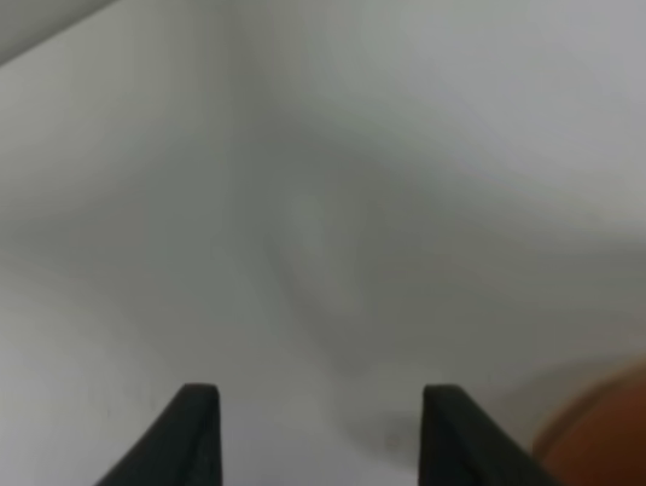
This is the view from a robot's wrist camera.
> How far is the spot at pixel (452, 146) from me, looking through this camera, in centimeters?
I'd estimate 19 centimeters.
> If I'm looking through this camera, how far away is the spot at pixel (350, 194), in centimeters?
Estimated at 19 centimeters.
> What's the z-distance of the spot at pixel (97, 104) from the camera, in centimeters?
Around 20 centimeters.
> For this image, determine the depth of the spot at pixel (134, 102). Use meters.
The depth is 0.20 meters.
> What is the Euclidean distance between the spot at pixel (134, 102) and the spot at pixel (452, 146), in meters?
Around 0.09 meters, point to point.
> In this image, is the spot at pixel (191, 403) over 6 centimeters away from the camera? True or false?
true
